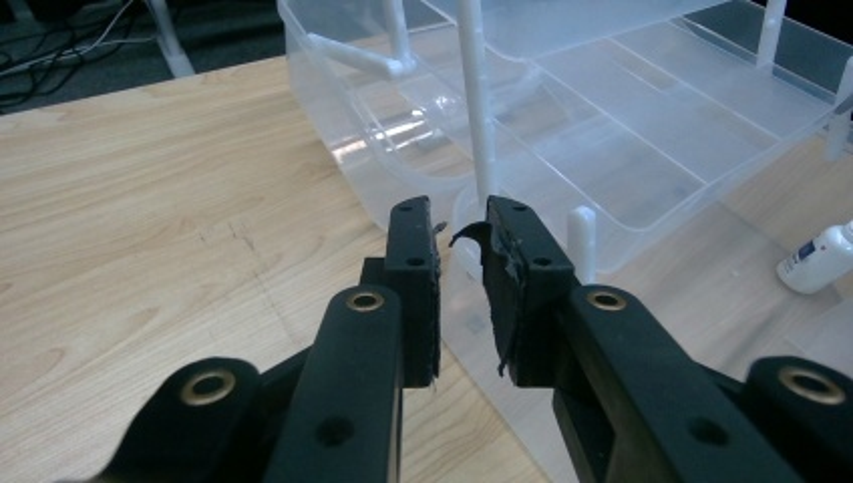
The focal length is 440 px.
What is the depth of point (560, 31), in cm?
16.9
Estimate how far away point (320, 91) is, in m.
0.28
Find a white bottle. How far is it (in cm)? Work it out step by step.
Pixel: (819, 262)
Opposite edges: (810, 242), (836, 278)
Size in pixels = sqrt((836 - 810)^2 + (278 - 242)^2) = 44 px
Real size: about 3.1 cm
Distance from the camera = focal length * real size / size in pixels = 440 * 3.1 / 44 = 31.0 cm
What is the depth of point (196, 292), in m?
0.28
